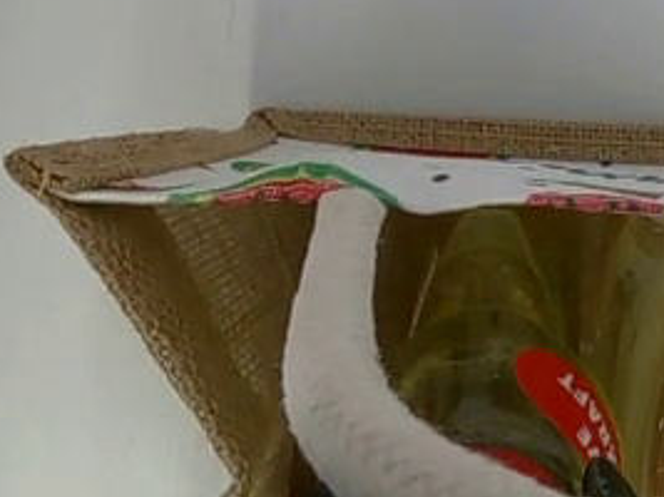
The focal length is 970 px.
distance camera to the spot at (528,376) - 6.3 inches.
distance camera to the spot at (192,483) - 13.6 inches.
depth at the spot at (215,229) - 8.2 inches.
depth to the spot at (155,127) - 13.2 inches.
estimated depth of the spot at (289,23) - 12.7 inches.
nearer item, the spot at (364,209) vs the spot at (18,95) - The spot at (364,209).
